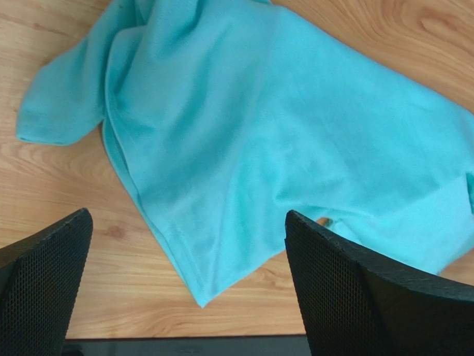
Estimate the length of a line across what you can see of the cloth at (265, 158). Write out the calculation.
Physical size ≈ 24.4 cm
Opposite edges: (190, 289), (335, 39)
Size in the image = √((335 − 190)² + (289 − 39)²) = 289 px
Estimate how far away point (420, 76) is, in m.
0.313
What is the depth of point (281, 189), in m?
0.292
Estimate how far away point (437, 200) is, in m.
0.351
